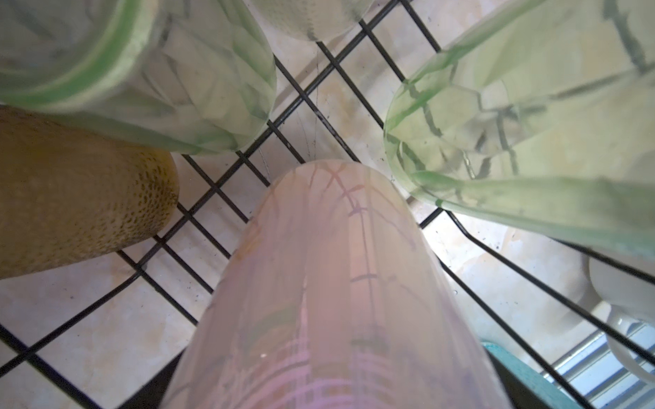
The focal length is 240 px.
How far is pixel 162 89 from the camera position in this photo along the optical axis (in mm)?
71

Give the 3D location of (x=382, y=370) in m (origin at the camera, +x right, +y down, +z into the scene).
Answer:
(0.011, 0.032, 0.048)

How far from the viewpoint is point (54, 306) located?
0.186 m

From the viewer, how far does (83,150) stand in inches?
3.97

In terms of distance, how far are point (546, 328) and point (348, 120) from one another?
0.740ft

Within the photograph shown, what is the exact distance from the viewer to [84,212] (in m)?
0.100

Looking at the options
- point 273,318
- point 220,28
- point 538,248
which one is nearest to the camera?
point 273,318

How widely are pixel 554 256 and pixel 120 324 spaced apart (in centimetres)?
34.1

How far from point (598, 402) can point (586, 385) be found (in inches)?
0.85

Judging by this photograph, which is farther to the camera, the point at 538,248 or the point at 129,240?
the point at 538,248

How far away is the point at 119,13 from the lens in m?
0.057

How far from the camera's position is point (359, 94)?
135 mm

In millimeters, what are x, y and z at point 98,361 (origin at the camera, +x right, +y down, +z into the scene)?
(-183, 118, 195)

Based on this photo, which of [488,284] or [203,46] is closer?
[203,46]

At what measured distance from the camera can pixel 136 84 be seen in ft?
0.214

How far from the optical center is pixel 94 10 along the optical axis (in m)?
0.057

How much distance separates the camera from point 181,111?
83 mm

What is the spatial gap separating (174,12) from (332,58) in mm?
86

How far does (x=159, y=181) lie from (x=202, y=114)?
66 millimetres

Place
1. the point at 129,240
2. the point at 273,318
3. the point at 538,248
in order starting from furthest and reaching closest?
the point at 538,248, the point at 129,240, the point at 273,318

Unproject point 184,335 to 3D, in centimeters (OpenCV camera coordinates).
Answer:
(-11.3, 9.6, 19.0)

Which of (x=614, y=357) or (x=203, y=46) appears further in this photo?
(x=614, y=357)
